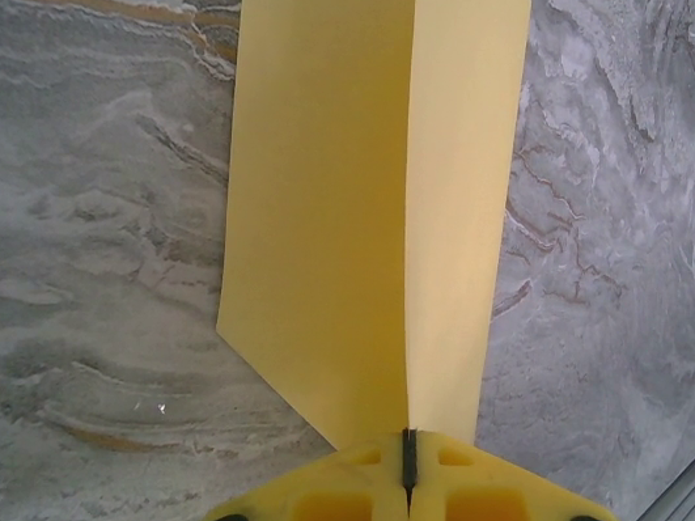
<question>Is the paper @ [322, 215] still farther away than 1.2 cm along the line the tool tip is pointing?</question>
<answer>yes</answer>
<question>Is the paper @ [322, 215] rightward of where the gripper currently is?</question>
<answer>no</answer>
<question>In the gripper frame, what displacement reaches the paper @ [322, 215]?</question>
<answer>1.6 cm to the left / 3.9 cm up / 2.4 cm forward</answer>
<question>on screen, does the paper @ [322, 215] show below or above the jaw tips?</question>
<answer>above</answer>
